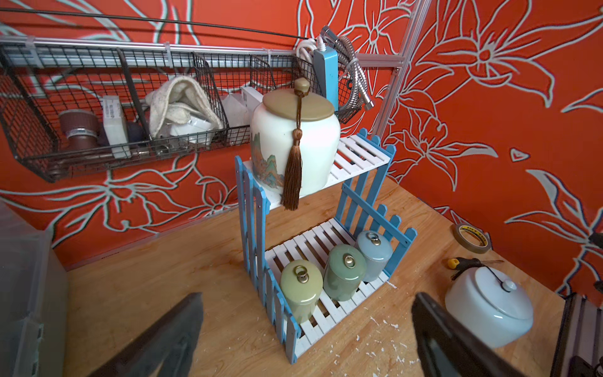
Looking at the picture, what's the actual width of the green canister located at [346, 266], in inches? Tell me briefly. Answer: Roughly 2.9 inches.
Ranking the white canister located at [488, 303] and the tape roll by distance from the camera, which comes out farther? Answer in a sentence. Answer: My answer is the tape roll.
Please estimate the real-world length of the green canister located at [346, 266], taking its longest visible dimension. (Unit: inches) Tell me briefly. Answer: 4.3 inches, roughly.
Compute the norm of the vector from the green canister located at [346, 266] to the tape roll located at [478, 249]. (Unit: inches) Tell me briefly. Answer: 19.3 inches or so.
